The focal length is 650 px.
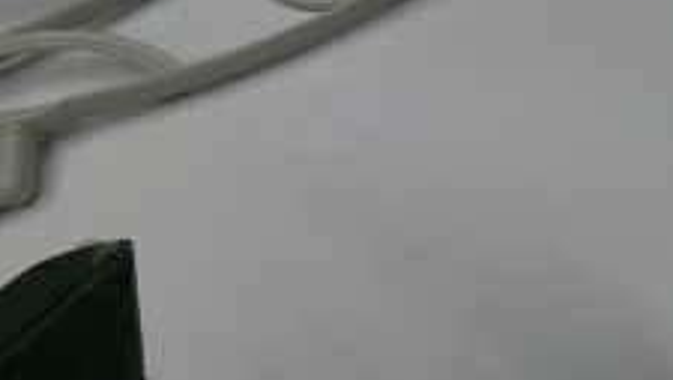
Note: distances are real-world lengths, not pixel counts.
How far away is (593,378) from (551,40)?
14.6 cm

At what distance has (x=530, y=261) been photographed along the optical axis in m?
0.19

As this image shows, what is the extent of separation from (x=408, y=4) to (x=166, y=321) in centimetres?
17.2

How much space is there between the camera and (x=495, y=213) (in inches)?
8.00

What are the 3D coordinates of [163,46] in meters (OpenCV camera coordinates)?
(-0.072, -0.060, 0.283)

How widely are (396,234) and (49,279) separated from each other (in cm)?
13.4

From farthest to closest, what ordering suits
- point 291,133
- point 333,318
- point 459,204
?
1. point 291,133
2. point 459,204
3. point 333,318

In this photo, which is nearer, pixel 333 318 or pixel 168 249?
pixel 333 318

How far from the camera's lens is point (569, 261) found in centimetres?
18.7

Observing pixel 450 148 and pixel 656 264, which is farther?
pixel 450 148

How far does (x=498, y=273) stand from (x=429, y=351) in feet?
0.11

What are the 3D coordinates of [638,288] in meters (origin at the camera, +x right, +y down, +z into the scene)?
(0.087, 0.028, 0.178)

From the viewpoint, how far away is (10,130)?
0.779ft

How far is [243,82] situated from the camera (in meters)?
0.26

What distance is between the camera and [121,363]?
84 millimetres

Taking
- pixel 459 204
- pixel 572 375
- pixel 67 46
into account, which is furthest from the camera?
pixel 67 46

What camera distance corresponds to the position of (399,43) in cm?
26.7

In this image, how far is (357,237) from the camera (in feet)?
0.67

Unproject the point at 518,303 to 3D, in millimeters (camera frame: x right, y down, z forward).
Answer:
(52, 32, 180)

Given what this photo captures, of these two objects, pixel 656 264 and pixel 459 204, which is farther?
pixel 459 204

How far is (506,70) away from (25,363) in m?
0.22

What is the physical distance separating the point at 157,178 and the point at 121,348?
6.00 inches

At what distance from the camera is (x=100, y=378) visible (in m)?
0.08
